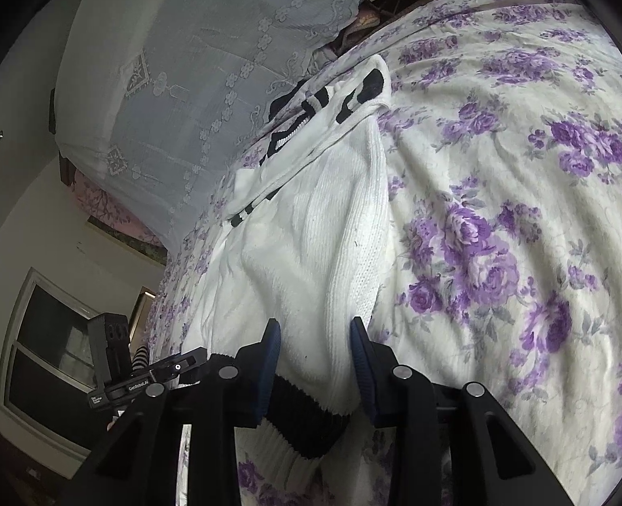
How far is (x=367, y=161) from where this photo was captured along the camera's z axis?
0.582 feet

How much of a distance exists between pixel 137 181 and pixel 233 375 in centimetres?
119.5

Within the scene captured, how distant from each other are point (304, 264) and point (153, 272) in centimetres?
195.4

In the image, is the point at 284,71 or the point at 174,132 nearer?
the point at 284,71

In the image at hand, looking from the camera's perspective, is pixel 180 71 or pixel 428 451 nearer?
pixel 428 451

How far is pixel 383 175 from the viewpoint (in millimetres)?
156

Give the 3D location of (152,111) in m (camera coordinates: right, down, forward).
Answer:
(-0.579, -0.522, 0.662)

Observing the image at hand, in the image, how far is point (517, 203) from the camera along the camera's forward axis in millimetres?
74

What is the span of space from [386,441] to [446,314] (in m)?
0.057

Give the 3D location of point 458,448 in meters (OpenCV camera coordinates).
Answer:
(0.044, 0.058, 0.047)

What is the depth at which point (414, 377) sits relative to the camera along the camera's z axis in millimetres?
67

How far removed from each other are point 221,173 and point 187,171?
148 mm

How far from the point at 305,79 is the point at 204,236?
1.691 feet

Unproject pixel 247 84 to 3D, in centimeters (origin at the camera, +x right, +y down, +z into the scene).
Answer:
(-19.4, -51.4, 61.6)

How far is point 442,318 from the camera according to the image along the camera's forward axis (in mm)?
86

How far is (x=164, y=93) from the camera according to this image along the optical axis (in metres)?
0.614

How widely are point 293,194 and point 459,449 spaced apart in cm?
24.3

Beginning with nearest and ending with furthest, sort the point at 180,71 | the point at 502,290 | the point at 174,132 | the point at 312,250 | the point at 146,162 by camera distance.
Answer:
the point at 502,290
the point at 312,250
the point at 180,71
the point at 174,132
the point at 146,162

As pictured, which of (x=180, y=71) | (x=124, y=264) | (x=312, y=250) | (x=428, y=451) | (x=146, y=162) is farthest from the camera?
(x=124, y=264)

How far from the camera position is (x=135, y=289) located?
60.70 inches

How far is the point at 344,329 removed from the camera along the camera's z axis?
11.0 centimetres

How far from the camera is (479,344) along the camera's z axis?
6.7 centimetres

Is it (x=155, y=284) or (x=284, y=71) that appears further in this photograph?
(x=155, y=284)
